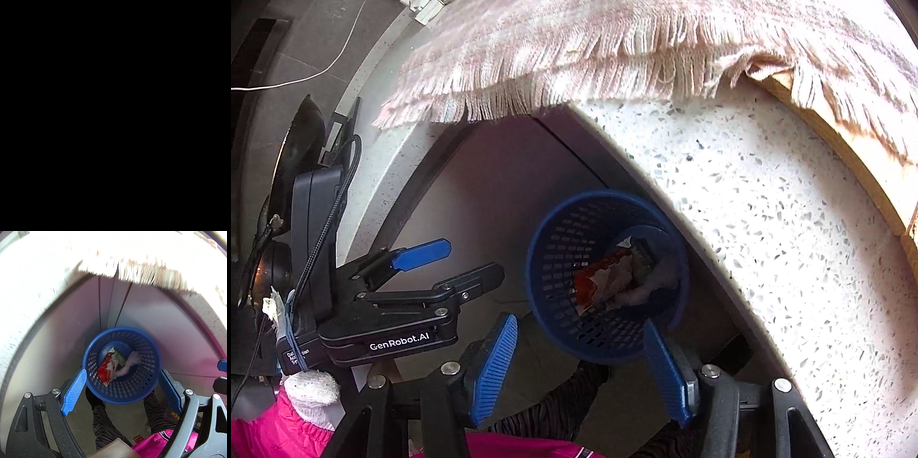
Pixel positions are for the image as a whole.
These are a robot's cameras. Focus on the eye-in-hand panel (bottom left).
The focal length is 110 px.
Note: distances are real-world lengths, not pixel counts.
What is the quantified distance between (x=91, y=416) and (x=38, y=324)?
2.894 feet

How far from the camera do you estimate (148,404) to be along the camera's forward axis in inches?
24.86

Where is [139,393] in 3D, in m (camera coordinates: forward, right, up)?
(0.349, 0.091, -0.174)

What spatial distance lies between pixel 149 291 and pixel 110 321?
29.4 cm

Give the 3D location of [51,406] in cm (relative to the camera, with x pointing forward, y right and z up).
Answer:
(5.7, -4.4, -4.3)

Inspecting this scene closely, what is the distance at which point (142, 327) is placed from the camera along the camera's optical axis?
33.9 centimetres

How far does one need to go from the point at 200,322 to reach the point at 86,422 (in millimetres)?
998

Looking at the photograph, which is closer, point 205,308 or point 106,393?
point 205,308

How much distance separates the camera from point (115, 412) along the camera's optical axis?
782mm

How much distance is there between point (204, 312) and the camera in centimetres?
10.8

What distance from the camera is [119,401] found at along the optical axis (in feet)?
1.052

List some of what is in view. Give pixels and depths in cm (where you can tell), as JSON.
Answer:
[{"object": "red snack bag", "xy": [106, 369], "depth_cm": 42.9}, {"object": "green-white wrapper", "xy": [120, 357], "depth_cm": 51.2}, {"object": "blue mesh trash basket", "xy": [92, 356]}]

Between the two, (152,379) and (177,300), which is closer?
(177,300)

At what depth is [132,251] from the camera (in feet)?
0.295

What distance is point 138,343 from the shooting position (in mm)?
407

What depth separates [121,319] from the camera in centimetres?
38.8

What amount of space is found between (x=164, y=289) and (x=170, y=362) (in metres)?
0.314

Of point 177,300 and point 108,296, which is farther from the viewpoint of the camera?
point 108,296
